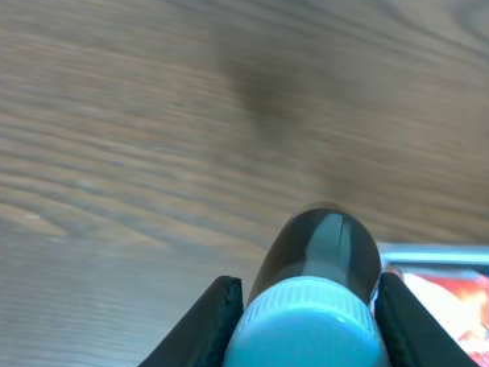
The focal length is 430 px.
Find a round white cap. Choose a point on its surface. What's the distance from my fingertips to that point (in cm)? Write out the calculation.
Where the fingertips would meet: pixel (291, 298), depth ≈ 9.5 cm
Round white cap: pixel (306, 338), depth ≈ 6.8 cm
Ahead = object depth - fingertip depth = 6.8 - 9.5 = -2.7 cm
Right of the fingertips ≈ 0.3 cm
Down from the fingertips ≈ -0.3 cm
Straight-line distance = √(ahead² + right² + down²) = √((-2.7)² + 0.3² + (-0.3)²) = 2.7 cm
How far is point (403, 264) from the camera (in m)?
0.329
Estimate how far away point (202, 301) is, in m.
0.080
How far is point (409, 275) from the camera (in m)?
0.309
